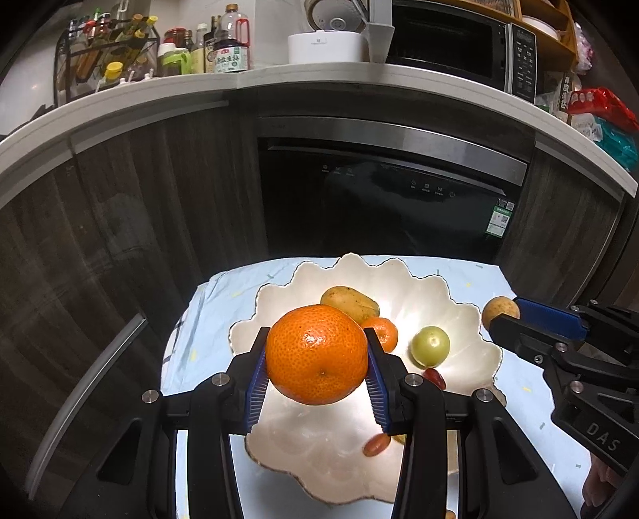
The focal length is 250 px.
please estimate depth for the green fruit @ (430,345)
Tell me briefly.
Looks like 238 mm.
please estimate depth for the white counter @ (303,72)
Tell me briefly.
Looks like 345 mm.
please estimate depth for point (318,86)
Tell me briefly.
Looks like 380 mm.
please estimate depth for the black dishwasher @ (383,200)
Tell me briefly.
Looks like 486 mm.
please estimate depth for point (240,322)
Tell me briefly.
Looks like 233 mm.
